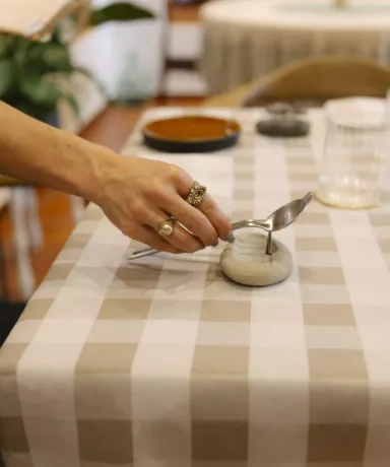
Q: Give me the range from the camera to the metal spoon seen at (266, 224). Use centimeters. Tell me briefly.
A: In this image, the depth of the metal spoon seen at (266, 224) is roughly 91.1 centimeters.
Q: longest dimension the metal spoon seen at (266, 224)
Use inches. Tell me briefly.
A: The actual length of the metal spoon seen at (266, 224) is close to 7.3 inches.
